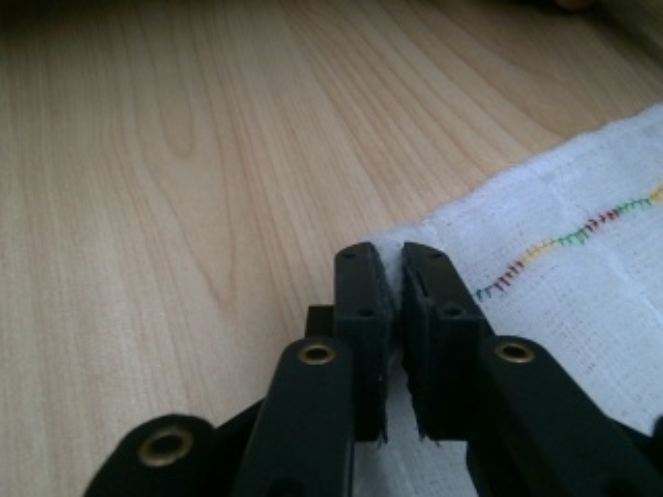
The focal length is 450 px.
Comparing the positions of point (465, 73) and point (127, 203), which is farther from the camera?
point (465, 73)

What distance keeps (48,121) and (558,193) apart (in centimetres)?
15.4

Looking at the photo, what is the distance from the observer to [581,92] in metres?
0.158

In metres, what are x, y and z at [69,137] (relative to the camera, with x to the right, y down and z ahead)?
(-0.076, -0.032, 0.133)

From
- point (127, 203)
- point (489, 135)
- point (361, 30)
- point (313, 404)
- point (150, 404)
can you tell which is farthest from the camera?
point (361, 30)

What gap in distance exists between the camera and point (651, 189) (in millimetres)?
138

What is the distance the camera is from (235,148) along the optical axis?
13.5cm

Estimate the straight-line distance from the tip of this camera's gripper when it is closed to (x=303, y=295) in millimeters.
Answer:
21

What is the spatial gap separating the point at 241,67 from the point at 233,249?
0.069m

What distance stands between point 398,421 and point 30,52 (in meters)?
0.159

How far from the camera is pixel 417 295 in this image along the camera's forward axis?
8.0 cm

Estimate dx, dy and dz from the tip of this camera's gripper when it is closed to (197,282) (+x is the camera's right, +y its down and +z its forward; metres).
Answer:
(-0.047, 0.002, 0.002)

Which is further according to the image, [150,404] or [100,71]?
[100,71]

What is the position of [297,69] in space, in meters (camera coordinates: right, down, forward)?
(-0.011, -0.061, 0.153)

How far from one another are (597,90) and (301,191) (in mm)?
117

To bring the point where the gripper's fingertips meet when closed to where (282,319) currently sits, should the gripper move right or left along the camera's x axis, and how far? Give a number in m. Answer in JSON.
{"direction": "left", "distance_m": 0.025}

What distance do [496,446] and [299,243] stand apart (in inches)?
2.86

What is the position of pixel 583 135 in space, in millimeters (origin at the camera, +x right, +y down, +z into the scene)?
(85, -38, 148)

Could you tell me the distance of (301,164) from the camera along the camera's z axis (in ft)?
0.438

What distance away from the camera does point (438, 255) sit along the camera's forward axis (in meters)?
0.091

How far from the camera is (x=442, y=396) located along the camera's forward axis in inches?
2.86

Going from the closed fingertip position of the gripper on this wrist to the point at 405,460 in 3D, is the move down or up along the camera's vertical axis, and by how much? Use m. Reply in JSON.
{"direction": "down", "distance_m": 0.032}

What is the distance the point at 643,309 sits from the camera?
100 millimetres

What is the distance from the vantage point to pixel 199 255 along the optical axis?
0.118m

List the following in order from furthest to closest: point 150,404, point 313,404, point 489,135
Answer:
point 489,135 > point 150,404 > point 313,404
